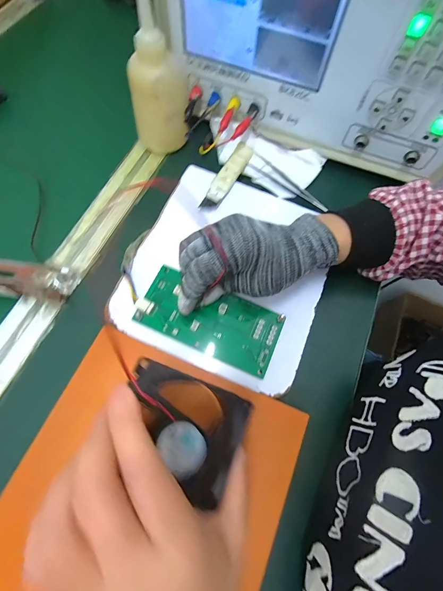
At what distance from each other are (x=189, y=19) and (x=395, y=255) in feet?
1.05

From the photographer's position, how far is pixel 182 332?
28.5 centimetres

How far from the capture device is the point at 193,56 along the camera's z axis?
34.1 centimetres

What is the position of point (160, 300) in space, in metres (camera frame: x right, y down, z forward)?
(-0.059, 0.005, 0.292)

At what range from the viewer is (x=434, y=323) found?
2.962 ft

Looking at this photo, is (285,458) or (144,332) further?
(144,332)

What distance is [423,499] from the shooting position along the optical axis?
171 millimetres

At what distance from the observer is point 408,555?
0.16m

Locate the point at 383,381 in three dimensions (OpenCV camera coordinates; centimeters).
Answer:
(12.9, 6.8, 23.8)

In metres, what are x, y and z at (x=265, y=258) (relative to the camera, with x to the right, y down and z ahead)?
(0.035, -0.030, 0.240)

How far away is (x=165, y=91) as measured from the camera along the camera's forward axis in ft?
1.05

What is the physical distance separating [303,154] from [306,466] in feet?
1.14

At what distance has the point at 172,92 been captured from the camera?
1.058 ft

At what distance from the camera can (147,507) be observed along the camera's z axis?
0.14 meters

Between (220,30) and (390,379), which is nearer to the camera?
(390,379)

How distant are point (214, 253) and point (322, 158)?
0.23 meters

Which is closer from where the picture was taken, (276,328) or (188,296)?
(188,296)

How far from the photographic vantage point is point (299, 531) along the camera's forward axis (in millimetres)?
251

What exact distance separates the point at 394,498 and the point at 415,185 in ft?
0.87

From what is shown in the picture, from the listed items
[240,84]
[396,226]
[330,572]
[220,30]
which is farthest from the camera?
[240,84]

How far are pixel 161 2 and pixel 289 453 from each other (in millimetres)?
445

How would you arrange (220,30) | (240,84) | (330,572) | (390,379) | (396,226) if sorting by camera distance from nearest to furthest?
(330,572) → (390,379) → (396,226) → (220,30) → (240,84)

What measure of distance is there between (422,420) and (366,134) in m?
0.30
